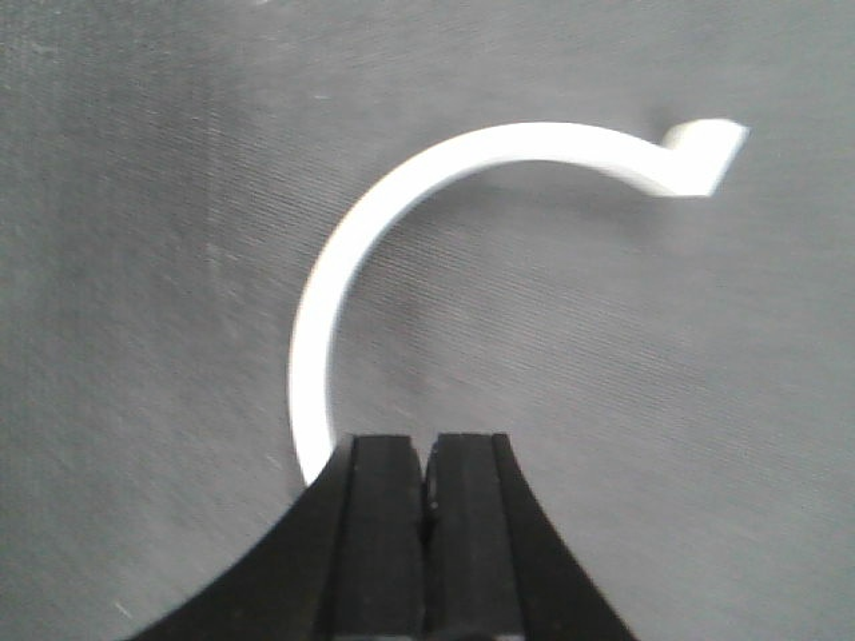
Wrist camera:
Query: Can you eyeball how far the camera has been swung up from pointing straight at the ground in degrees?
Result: About 7 deg
